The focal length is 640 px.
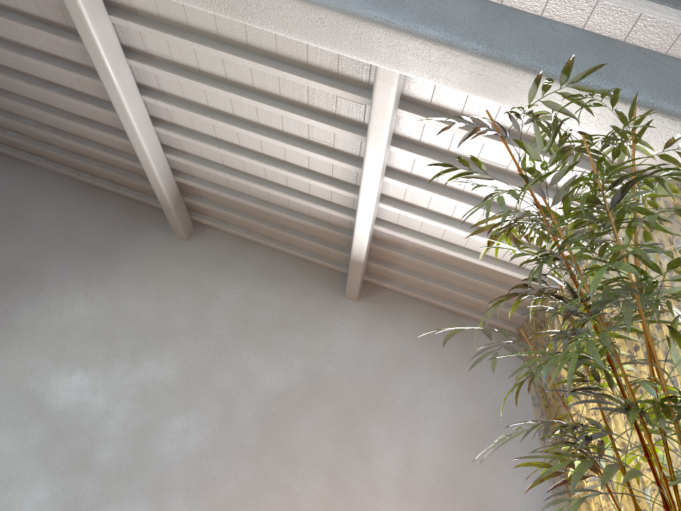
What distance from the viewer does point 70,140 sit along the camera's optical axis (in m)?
6.28

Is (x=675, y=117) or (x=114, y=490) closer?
(x=675, y=117)

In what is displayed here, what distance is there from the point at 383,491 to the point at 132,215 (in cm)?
402

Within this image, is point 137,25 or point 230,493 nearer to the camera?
point 137,25

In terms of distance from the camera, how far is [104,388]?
649 centimetres

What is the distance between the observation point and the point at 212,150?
18.2 ft

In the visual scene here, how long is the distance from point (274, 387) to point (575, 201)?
4.53m

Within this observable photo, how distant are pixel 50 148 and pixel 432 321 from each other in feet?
14.5

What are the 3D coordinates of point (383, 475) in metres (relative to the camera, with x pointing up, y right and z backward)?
(-2.15, 0.42, -6.26)

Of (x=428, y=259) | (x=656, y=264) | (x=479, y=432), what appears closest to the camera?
(x=656, y=264)

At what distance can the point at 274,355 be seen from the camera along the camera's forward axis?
668 centimetres

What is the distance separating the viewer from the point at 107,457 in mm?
6234

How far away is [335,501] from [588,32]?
491 centimetres

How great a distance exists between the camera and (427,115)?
399 cm

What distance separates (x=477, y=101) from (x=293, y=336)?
3.70 m

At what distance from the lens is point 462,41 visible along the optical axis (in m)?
2.66

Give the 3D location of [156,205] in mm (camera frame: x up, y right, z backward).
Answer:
(545, -2013, -7033)

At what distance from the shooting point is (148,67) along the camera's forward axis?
461cm

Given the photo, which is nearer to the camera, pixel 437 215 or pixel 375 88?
pixel 375 88

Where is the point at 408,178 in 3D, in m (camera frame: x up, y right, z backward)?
(0.58, 0.51, -4.79)

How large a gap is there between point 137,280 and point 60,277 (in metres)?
0.81

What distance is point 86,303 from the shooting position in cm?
682

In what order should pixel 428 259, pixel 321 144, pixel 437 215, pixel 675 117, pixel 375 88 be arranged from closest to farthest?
pixel 675 117 → pixel 375 88 → pixel 321 144 → pixel 437 215 → pixel 428 259
